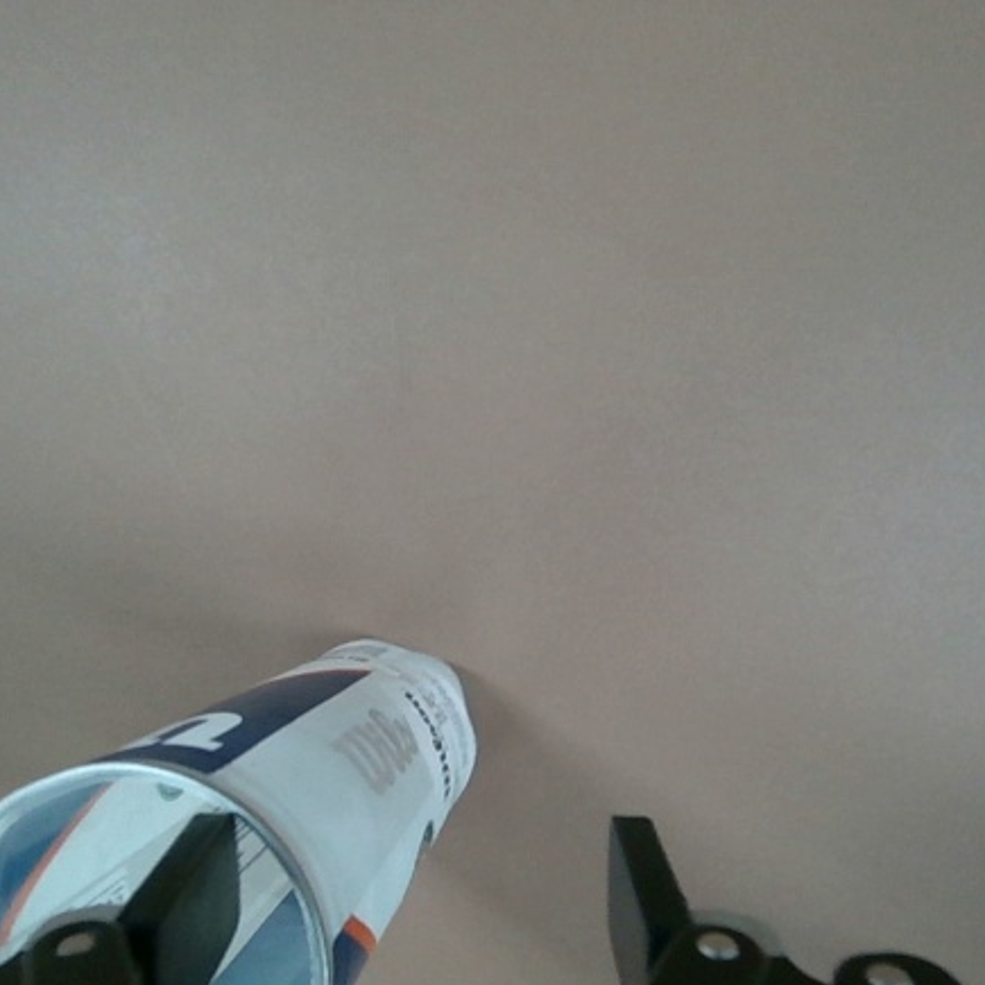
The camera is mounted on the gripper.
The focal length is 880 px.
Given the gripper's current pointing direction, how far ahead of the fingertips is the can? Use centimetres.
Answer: 3.9
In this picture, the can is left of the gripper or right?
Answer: left
